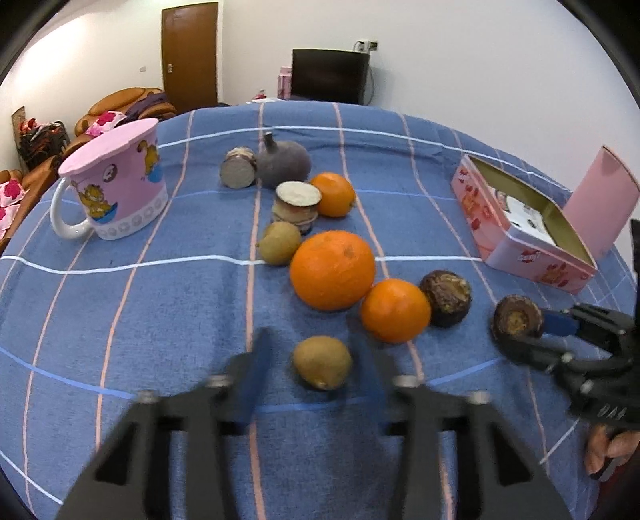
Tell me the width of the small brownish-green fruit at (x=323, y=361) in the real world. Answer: roughly 2.7 cm
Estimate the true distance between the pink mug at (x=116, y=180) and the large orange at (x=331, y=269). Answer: roughly 17.2 cm
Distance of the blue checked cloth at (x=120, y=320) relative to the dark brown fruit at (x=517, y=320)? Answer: roughly 25.6 cm
